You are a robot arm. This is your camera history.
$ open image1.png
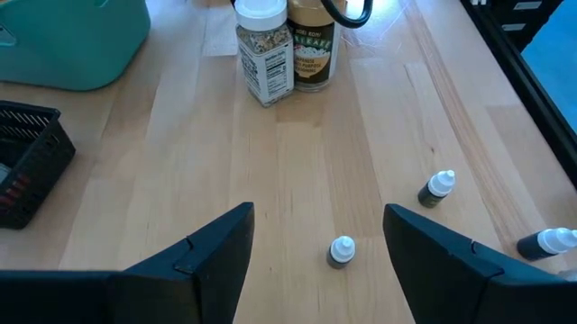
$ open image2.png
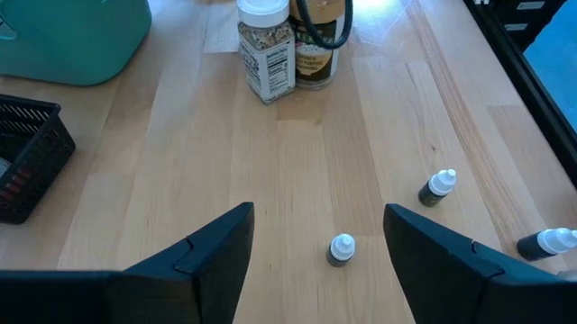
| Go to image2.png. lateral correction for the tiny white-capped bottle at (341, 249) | Right. |
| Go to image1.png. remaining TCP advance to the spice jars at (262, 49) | 18.7 cm. |
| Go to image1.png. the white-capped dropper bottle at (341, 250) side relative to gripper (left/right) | Right. |
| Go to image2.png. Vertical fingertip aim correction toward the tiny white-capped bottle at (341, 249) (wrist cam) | Down. |
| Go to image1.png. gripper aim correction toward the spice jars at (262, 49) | 3.7 cm left / 6.3 cm up. |
